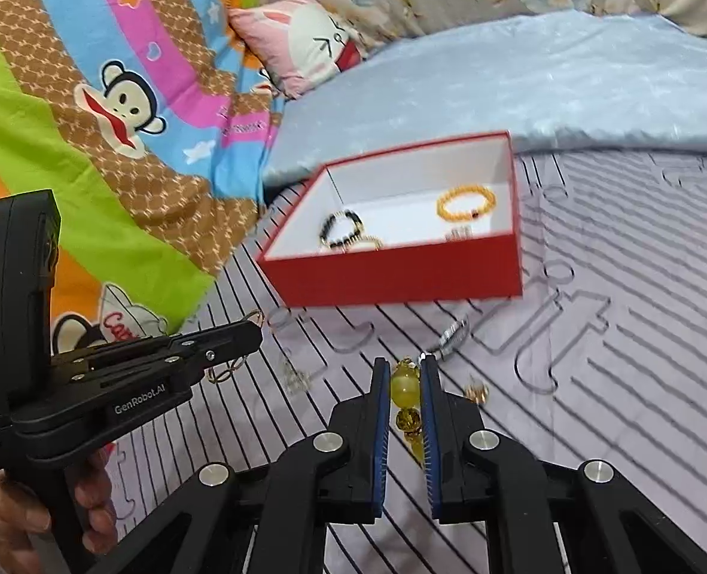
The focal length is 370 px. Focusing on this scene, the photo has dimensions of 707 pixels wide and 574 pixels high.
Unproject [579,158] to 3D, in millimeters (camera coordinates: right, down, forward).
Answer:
(268, -157, 366)

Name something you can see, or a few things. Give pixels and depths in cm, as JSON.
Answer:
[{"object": "striped bedspread", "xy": [672, 356], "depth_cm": 17.9}]

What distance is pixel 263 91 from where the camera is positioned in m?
0.801

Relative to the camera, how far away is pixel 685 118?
11.96 inches

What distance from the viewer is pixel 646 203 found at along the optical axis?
0.907 ft

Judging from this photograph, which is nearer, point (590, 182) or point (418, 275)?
point (418, 275)

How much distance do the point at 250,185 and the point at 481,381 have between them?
19.46 inches

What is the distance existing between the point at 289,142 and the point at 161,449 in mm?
552

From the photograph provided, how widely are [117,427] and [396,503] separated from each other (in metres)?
0.168

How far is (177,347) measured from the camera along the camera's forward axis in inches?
6.42

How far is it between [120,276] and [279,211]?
25.3 cm

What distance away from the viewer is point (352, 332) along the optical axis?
0.319 meters

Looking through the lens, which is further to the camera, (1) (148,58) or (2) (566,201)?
(1) (148,58)

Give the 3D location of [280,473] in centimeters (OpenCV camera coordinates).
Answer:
(-1.5, 3.6, 6.6)

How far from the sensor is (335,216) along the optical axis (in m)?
0.450

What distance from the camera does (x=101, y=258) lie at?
387 millimetres

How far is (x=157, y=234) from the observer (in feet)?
1.667

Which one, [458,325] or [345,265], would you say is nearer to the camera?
[458,325]
